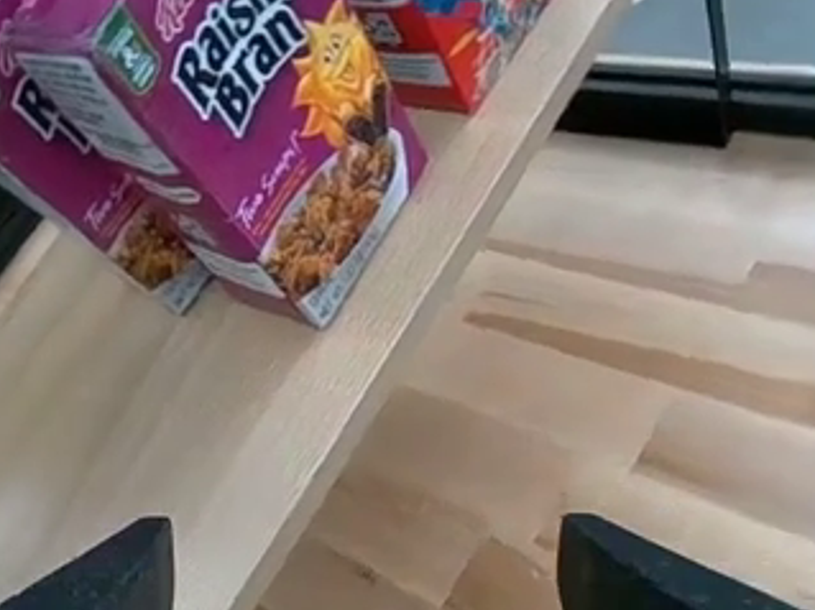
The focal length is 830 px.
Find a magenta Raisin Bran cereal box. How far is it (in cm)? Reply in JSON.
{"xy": [192, 47], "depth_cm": 20.4}
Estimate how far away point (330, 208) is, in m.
0.256
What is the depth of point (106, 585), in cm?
8.1
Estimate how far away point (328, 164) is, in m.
0.250
